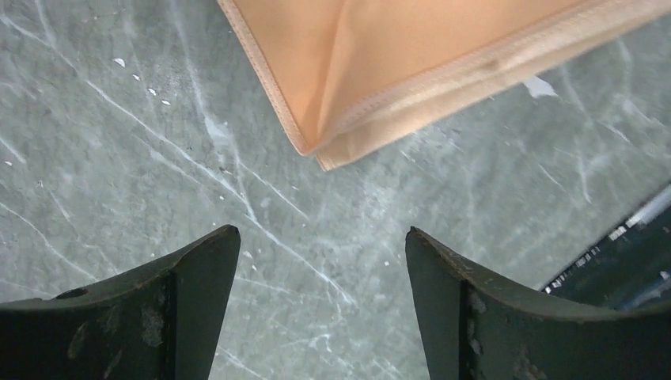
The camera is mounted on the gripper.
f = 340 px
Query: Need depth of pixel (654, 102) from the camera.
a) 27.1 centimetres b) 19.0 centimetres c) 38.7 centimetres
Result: b)
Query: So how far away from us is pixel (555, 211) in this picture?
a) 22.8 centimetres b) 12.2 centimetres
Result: a)
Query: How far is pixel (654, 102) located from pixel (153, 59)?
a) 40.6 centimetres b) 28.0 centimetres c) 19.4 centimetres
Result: b)
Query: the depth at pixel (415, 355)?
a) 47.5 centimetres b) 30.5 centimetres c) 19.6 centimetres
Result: b)
